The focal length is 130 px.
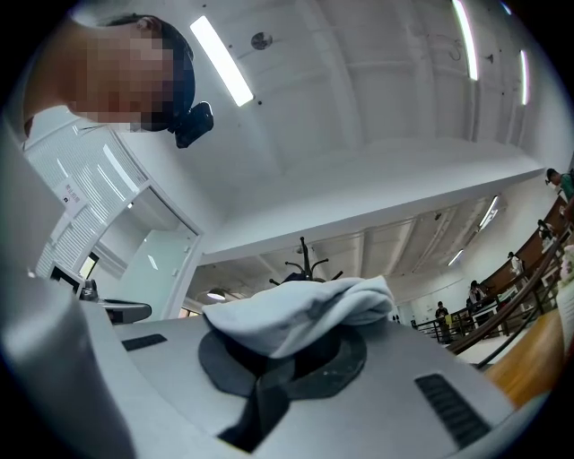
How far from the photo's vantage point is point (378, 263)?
4.48 m

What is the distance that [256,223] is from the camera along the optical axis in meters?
1.73

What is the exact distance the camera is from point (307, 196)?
172.5 cm

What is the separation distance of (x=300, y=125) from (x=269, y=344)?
2.54 m

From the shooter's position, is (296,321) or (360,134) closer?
(296,321)

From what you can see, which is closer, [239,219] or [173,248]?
[173,248]

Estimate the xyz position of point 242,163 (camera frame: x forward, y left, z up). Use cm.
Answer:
(223.6, 82.5, 120.1)

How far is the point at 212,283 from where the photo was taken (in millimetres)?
4258

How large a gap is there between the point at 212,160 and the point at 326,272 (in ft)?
16.03

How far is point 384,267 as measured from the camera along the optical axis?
4663 millimetres

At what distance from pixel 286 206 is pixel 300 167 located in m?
1.04

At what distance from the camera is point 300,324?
0.231ft

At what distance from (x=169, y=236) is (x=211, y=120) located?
1930 millimetres

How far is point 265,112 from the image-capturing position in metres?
1.72

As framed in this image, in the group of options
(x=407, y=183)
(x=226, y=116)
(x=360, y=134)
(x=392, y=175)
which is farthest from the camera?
(x=360, y=134)

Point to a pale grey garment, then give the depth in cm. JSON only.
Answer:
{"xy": [300, 314], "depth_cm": 7.2}

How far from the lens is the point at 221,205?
2.29m

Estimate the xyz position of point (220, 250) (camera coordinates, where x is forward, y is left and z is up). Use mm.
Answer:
(1605, 865, -261)
